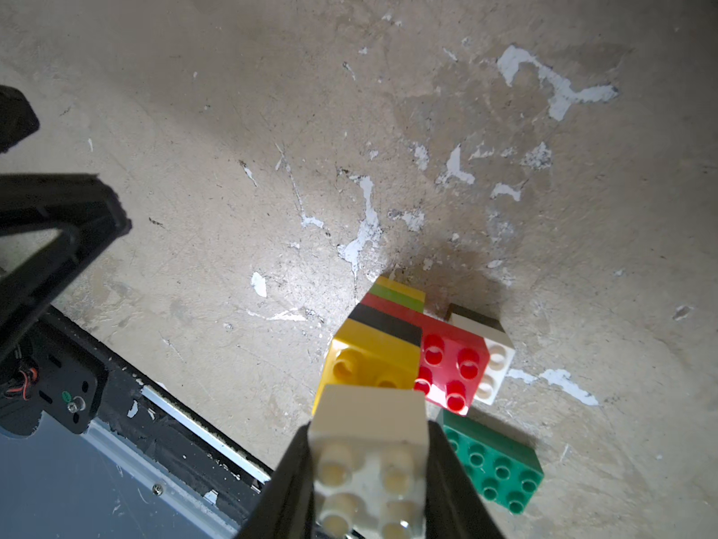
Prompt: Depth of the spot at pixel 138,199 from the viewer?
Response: It's about 231 mm away.

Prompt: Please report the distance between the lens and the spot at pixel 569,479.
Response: Maybe 194 mm.

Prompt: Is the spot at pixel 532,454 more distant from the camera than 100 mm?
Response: yes

